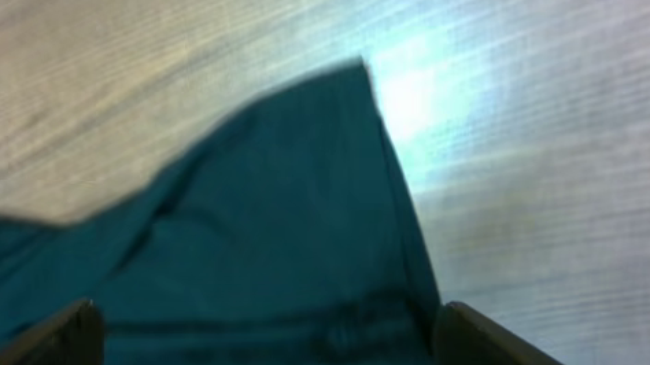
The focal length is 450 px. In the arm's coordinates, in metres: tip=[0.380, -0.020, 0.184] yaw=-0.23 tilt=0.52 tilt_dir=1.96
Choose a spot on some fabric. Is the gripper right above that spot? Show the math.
Fabric: at (251, 271)
Where the gripper would land: (367, 215)
Offset right in the image ≈ -0.078 m
Offset up in the image ≈ -0.042 m
Image right, in the arm's axes = (cos(yaw), sin(yaw)) = (cos(-0.23), sin(-0.23)) = (0.974, -0.228)
Image up, in the arm's axes = (-sin(yaw), cos(yaw)) = (0.228, 0.974)
Move = offset right × image right + offset up × image up = -0.078 × (0.974, -0.228) + (-0.042) × (0.228, 0.974) = (-0.086, -0.023) m
Goal = tip + move = (0.380, -0.020) + (-0.086, -0.023) = (0.294, -0.043) m
Length of the move = √((-0.086)² + (-0.023)²) = 0.089 m
Lined up (within 0.02 m)? 0.089 ≥ 0.02, so no
